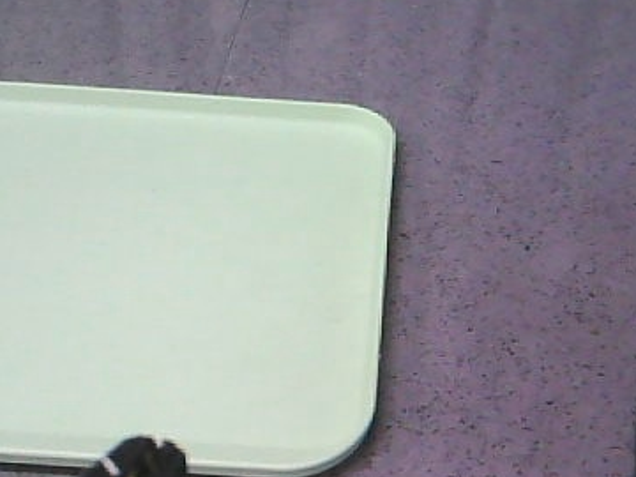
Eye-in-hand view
Prompt: In this picture, how far from the camera is point (x=290, y=223), in inches? Use a full sentence.
Response: In camera coordinates, point (x=290, y=223) has a depth of 17.8in.

Prompt: Which is closer to the camera if you compare point (x=587, y=212) and point (x=537, y=352)? Use a full sentence.
Response: When point (x=587, y=212) and point (x=537, y=352) are compared by distance to the camera, the closer is point (x=537, y=352).

Prompt: Which one is farther, camera-wise: point (x=546, y=76) or point (x=255, y=287)? Use a full sentence.
Response: Comparing point (x=255, y=287) and point (x=546, y=76), the more distant object is point (x=546, y=76).

